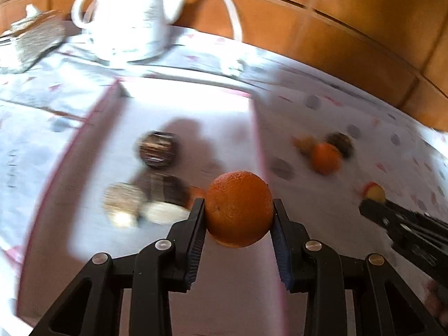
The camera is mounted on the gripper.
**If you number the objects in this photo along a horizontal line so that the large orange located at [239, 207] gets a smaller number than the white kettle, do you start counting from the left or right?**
right

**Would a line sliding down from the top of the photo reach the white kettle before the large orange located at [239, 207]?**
yes

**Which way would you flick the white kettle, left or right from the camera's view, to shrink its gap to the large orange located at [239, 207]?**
right

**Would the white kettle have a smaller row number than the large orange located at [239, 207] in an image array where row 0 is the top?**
yes

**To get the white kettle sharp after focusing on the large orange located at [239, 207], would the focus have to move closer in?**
no

